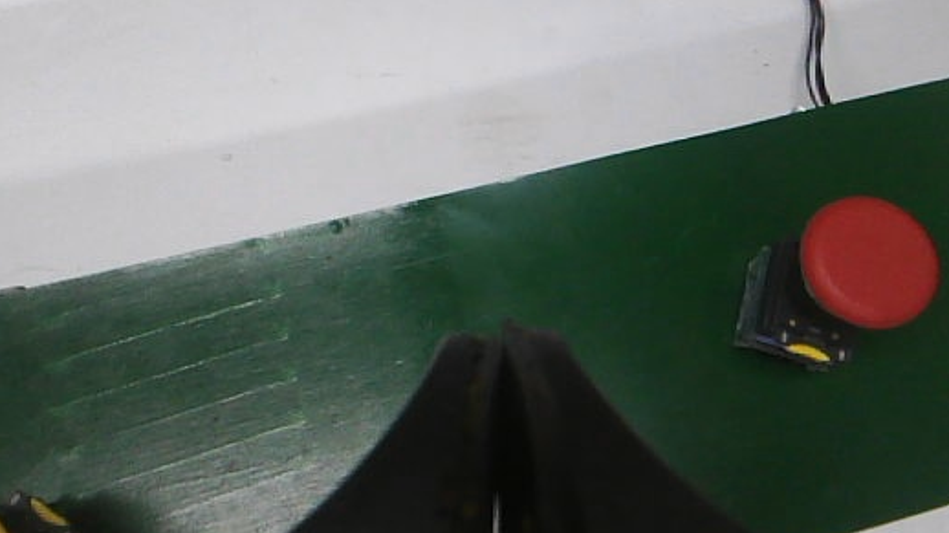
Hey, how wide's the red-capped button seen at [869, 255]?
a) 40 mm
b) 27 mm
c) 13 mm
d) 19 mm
a
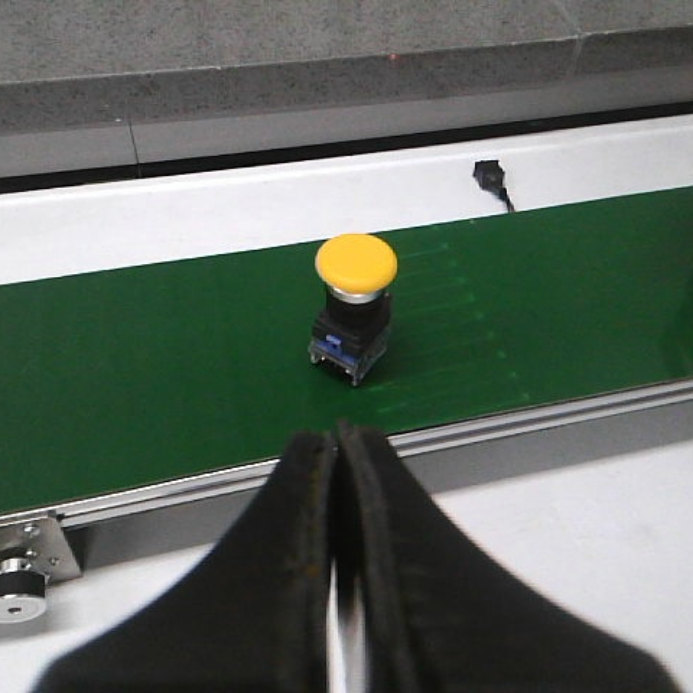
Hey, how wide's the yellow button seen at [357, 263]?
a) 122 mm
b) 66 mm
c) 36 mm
c
